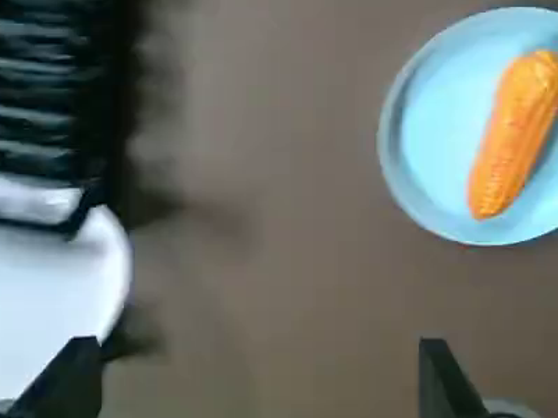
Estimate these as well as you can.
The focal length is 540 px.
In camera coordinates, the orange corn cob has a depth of 0.362 metres.
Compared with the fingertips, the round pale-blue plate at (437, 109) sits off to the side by 0.118 metres right.
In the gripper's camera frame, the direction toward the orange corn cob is up.
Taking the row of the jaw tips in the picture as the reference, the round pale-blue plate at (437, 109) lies above it.
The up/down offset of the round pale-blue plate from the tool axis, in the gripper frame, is 0.059 metres up.
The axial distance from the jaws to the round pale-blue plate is 0.264 metres.
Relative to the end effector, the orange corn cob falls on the right.
